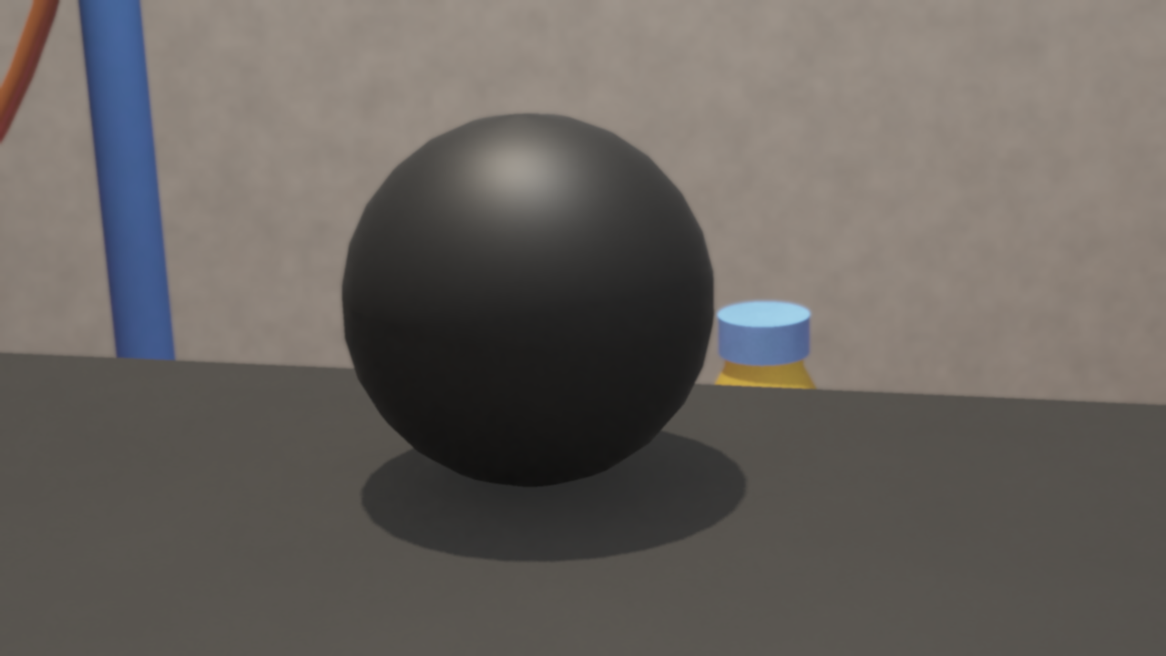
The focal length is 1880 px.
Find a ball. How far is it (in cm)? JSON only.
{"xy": [527, 299], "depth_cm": 30.5}
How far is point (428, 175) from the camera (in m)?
0.317
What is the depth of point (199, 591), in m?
0.301
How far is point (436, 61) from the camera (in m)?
3.061
